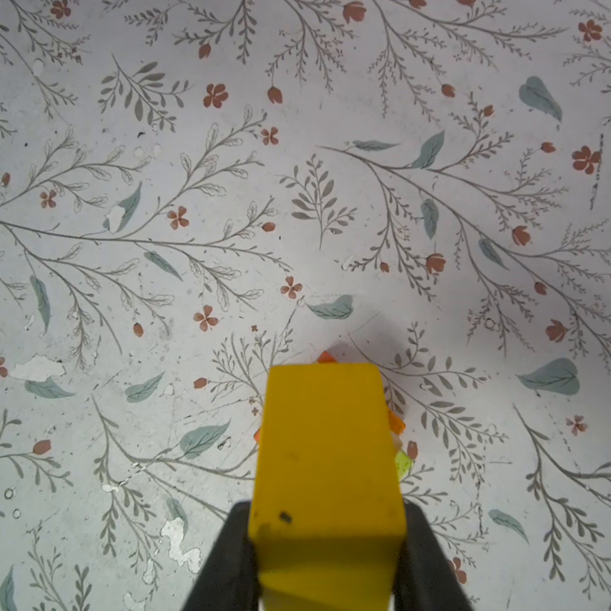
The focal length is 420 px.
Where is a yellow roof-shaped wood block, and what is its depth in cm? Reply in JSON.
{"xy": [326, 522], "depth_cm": 7.6}
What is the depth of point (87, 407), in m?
0.251
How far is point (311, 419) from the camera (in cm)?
9.4
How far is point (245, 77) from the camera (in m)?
0.275
